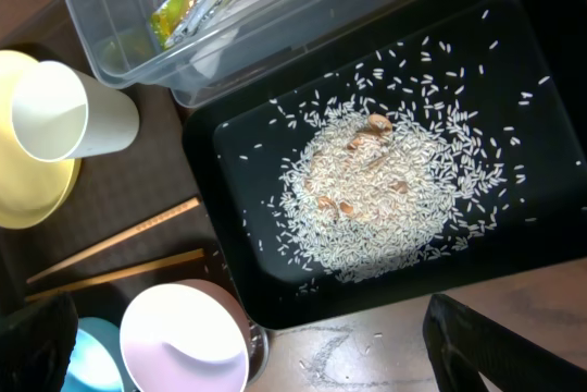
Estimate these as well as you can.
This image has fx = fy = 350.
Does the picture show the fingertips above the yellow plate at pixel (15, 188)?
No.
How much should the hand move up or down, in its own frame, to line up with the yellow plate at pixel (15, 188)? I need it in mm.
You'd move 86mm down.
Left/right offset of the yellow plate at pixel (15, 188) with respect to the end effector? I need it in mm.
It comes to 259mm to the left.
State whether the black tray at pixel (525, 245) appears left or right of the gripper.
right
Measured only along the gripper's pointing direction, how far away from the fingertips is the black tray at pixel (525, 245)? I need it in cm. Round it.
Around 14cm forward.
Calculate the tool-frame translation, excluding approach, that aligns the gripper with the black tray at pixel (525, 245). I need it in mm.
Move the gripper 197mm to the right and 65mm down.
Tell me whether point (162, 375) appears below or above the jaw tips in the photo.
Point (162, 375) appears below the jaw tips in the photo.
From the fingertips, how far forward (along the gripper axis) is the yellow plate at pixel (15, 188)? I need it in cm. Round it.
Something like 28cm.
